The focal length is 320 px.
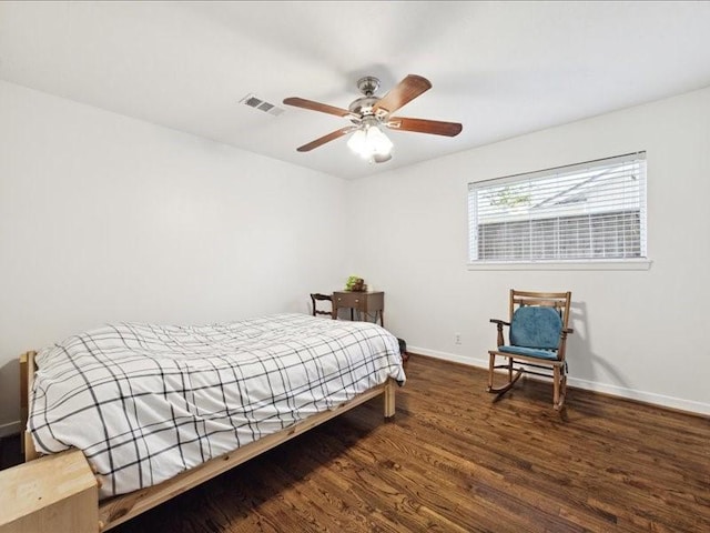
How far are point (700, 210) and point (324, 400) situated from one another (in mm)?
3204

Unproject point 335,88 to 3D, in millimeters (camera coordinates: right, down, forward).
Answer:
(-145, -1331, 2393)

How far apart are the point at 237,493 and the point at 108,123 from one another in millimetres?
3031

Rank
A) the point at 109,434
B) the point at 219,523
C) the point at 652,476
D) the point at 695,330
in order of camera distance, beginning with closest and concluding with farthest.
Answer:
the point at 109,434 < the point at 219,523 < the point at 652,476 < the point at 695,330

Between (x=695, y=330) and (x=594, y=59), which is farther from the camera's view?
(x=695, y=330)

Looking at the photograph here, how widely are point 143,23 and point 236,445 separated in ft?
7.61

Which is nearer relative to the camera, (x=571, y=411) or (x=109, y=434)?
(x=109, y=434)

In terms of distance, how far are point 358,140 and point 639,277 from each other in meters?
2.66

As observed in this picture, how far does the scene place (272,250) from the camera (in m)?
4.00

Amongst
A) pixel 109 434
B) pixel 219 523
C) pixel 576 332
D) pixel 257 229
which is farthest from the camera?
pixel 257 229

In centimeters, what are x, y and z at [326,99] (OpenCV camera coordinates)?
(-23, -134, 256)

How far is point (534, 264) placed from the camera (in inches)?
130

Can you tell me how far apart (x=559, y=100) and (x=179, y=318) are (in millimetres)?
3931

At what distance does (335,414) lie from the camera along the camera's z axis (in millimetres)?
2145

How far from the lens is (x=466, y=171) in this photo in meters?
3.76

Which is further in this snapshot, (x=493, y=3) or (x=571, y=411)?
(x=571, y=411)

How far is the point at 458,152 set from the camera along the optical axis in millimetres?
3811

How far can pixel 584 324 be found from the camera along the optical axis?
302cm

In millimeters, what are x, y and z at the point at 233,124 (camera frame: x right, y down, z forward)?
(-1160, -1350, 3057)

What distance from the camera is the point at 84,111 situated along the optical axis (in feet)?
8.64

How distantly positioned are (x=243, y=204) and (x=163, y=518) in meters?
2.92

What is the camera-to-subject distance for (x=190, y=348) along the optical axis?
212 cm

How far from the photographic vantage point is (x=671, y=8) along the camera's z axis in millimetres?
1678
